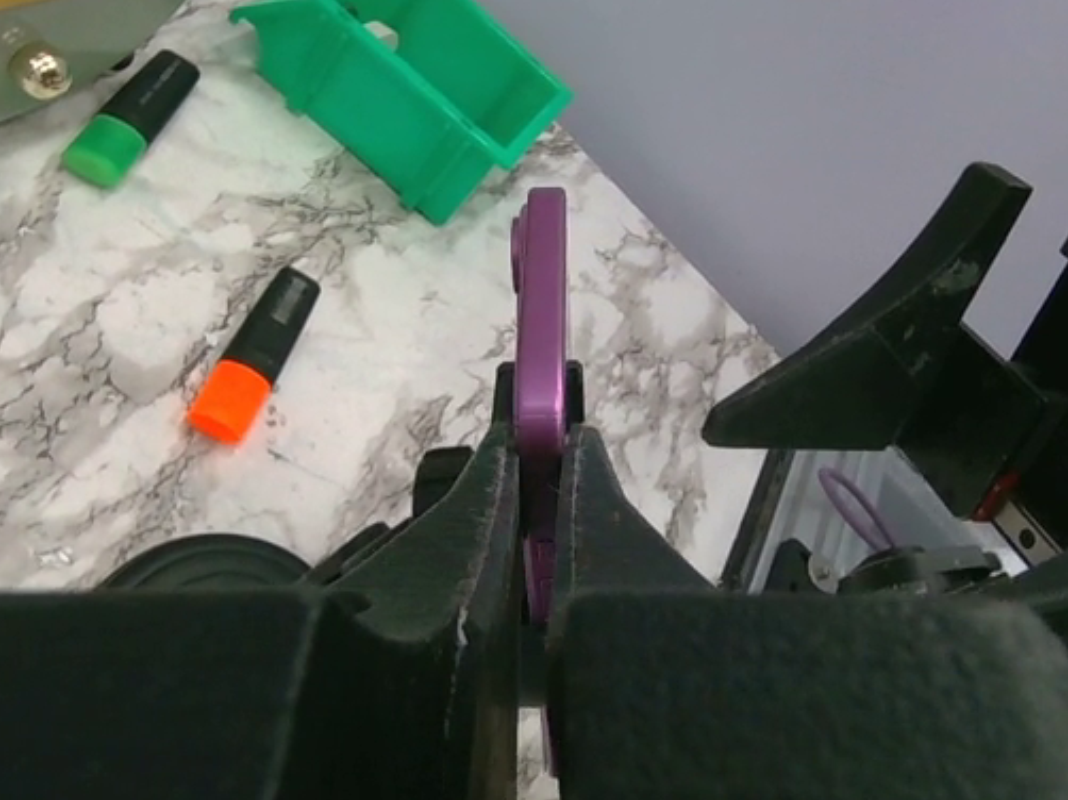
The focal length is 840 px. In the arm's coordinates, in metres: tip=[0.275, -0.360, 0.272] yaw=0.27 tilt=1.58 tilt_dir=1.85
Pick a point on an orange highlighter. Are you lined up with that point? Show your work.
Orange highlighter: pixel (235, 392)
Where the gripper would land if lowered vertically: (161, 755)
Gap right in the image: about -0.020 m (measured in the arm's xy plane; from this camera angle, the point appears right of the landing spot)
Gap up in the image: about 0.146 m
Image right, in the arm's axes = (cos(yaw), sin(yaw)) = (cos(0.27), sin(0.27)) = (0.964, 0.267)
Image up, in the arm's axes = (-sin(yaw), cos(yaw)) = (-0.267, 0.964)
Move = gap right * image right + gap up * image up = -0.020 * (0.964, 0.267) + 0.146 * (-0.267, 0.964) = (-0.058, 0.135) m
Goal = tip + move = (0.275, -0.360) + (-0.058, 0.135) = (0.217, -0.225) m
Length of the move = sqrt((-0.058)^2 + 0.135^2) = 0.147 m
Lined up (within 0.02 m)? 0.147 >= 0.02, so no
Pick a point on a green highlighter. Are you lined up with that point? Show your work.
Green highlighter: pixel (107, 147)
Where the gripper would land if lowered vertically: (161, 755)
Gap right in the image: about -0.113 m
Gap up in the image: about 0.248 m
Image right, in the arm's axes = (cos(yaw), sin(yaw)) = (cos(0.27), sin(0.27)) = (0.964, 0.267)
Image up, in the arm's axes = (-sin(yaw), cos(yaw)) = (-0.267, 0.964)
Move = gap right * image right + gap up * image up = -0.113 * (0.964, 0.267) + 0.248 * (-0.267, 0.964) = (-0.175, 0.209) m
Goal = tip + move = (0.275, -0.360) + (-0.175, 0.209) = (0.100, -0.151) m
Length of the move = sqrt((-0.175)^2 + 0.209^2) = 0.273 m
Lined up (within 0.02 m)? 0.273 >= 0.02, so no
